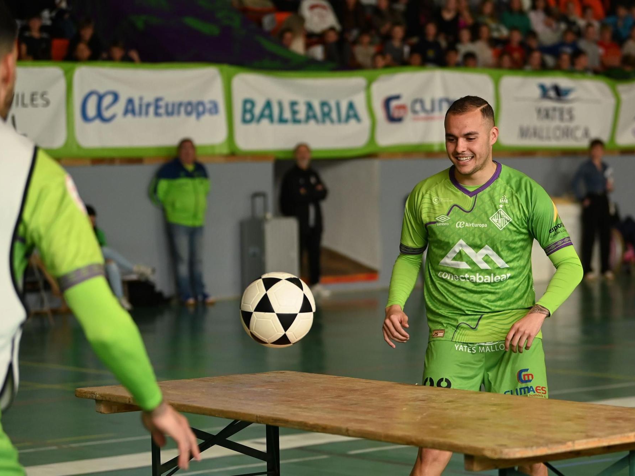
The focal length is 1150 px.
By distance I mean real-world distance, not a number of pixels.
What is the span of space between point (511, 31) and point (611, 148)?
3208 millimetres

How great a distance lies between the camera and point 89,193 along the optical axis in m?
18.3

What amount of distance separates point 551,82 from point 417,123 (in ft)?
11.0

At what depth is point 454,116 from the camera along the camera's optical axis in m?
5.63

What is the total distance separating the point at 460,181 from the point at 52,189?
3.28 m

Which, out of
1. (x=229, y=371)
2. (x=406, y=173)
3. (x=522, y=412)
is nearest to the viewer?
(x=522, y=412)

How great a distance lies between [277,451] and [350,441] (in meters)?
2.37

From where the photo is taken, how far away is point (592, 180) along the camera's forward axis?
22203mm

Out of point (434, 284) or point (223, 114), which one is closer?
point (434, 284)

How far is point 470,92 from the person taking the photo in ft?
70.0

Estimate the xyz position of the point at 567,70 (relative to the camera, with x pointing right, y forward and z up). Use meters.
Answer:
(5.05, 23.13, 3.39)

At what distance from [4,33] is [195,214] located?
51.1ft

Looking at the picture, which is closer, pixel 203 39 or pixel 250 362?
pixel 250 362

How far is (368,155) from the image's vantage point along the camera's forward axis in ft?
69.6

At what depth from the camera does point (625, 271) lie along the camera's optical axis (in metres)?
23.6

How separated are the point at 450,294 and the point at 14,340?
3196mm

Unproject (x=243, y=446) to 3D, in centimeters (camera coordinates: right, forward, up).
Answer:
(-38, 594, -108)

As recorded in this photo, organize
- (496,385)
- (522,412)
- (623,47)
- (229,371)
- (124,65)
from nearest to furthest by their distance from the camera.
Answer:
(522,412) → (496,385) → (229,371) → (124,65) → (623,47)

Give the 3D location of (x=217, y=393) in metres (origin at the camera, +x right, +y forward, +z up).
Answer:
(-0.46, 5.27, -0.71)

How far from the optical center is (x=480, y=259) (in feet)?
18.9

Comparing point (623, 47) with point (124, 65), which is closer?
point (124, 65)

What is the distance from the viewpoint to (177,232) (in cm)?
1840

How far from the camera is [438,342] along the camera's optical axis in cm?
578
